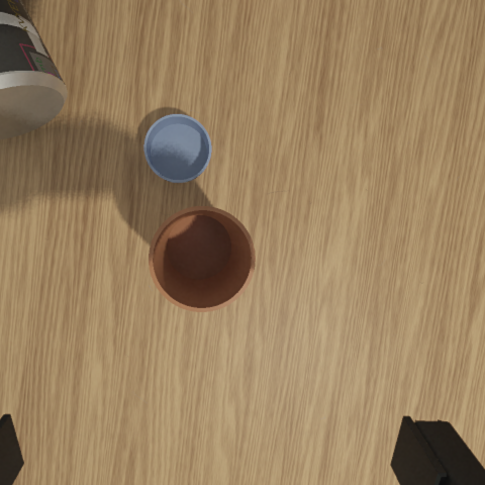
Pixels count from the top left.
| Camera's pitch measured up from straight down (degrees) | 10 |
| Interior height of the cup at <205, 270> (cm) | 6.5 |
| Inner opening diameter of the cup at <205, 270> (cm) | 4.7 |
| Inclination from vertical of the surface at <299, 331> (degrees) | 90 |
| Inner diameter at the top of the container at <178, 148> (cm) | 3.9 |
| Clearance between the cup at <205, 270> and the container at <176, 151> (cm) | 1.9 |
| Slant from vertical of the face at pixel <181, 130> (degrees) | 89 |
